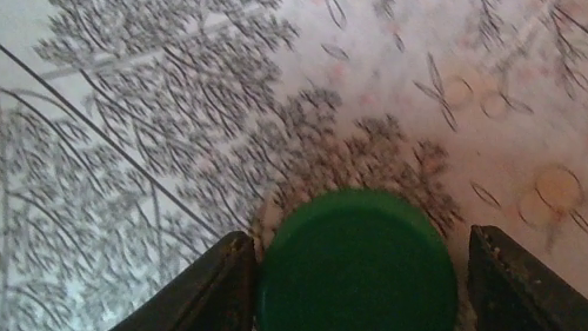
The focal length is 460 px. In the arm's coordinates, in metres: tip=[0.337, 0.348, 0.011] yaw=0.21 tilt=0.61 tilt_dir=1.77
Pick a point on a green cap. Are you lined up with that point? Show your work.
Green cap: pixel (356, 283)
Going straight down, the gripper lands at: (365, 252)
Gap right in the picture ≈ -0.002 m
Gap up in the picture ≈ -0.005 m
Picture right, in the arm's axes = (cos(yaw), sin(yaw)) = (cos(0.21), sin(0.21)) = (0.978, 0.208)
Picture up, in the arm's axes = (-sin(yaw), cos(yaw)) = (-0.208, 0.978)
Move = gap right × picture right + gap up × picture up = -0.002 × (0.978, 0.208) + (-0.005) × (-0.208, 0.978) = (-0.001, -0.005) m
New position = tip + move = (0.337, 0.348) + (-0.001, -0.005) = (0.336, 0.343) m
Length of the move = √((-0.001)² + (-0.005)²) = 0.005 m
Lined up (within 0.02 m)? 0.005 < 0.02, so yes
